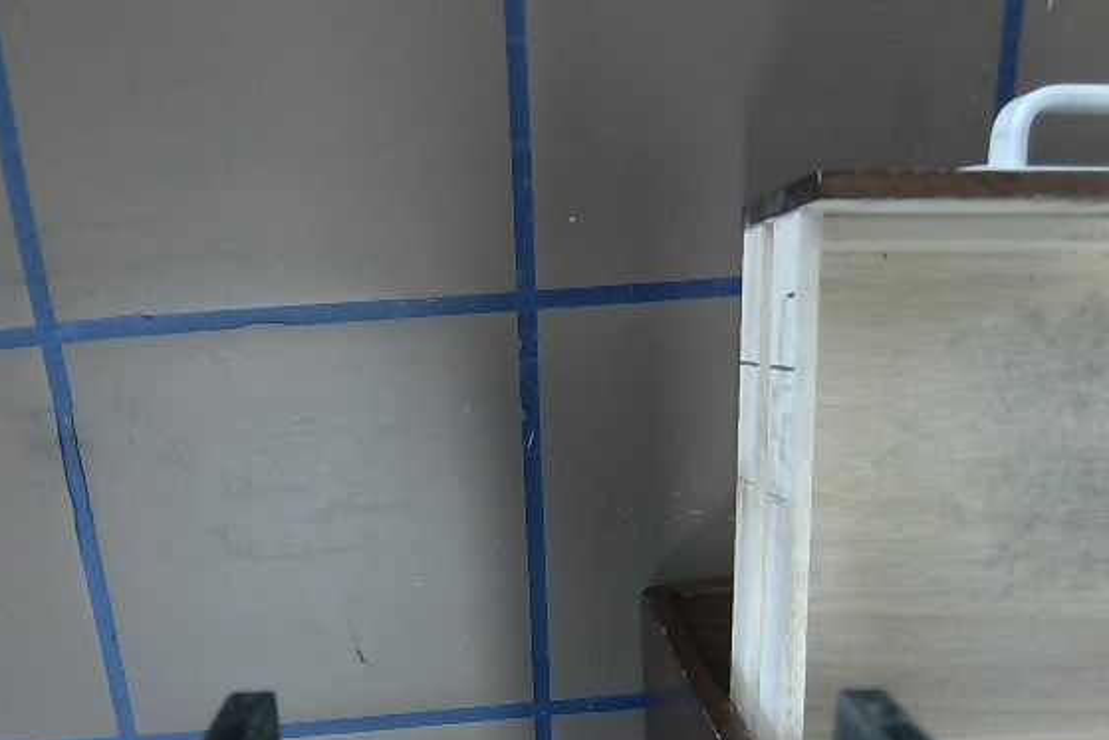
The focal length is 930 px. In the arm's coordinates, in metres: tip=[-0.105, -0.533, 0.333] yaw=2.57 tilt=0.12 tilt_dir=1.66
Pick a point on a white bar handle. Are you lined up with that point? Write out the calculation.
White bar handle: pixel (1072, 98)
Where the gripper would land: (477, 360)
Offset right in the picture ≈ 0.208 m
Offset up in the picture ≈ 0.109 m
Picture right, in the arm's axes = (cos(yaw), sin(yaw)) = (cos(2.57), sin(2.57)) = (-0.841, 0.541)
Picture up, in the arm's axes = (-sin(yaw), cos(yaw)) = (-0.541, -0.841)
Move = offset right · picture right + offset up · picture up = 0.208 · (-0.841, 0.541) + 0.109 · (-0.541, -0.841) = (-0.234, 0.021) m
Goal = tip + move = (-0.105, -0.533) + (-0.234, 0.021) = (-0.339, -0.512) m
Distance to move = √((-0.234)² + 0.021²) = 0.235 m
Lined up (within 0.02 m)? 0.235 ≥ 0.02, so no
